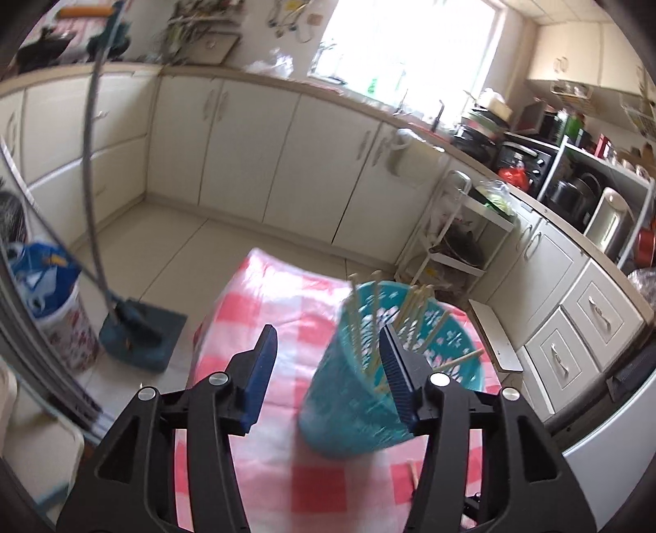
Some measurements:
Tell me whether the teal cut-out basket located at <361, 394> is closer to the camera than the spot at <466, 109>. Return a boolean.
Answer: true
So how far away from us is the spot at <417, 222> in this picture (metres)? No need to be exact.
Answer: It's 1.19 metres away.
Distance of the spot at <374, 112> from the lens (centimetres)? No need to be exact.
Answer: Looks like 90 centimetres.
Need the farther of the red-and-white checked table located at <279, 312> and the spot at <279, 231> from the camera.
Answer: the spot at <279, 231>
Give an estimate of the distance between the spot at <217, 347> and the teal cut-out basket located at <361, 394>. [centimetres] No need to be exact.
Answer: The distance is about 20 centimetres.
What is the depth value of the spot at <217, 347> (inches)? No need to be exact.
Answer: Looks like 10 inches.
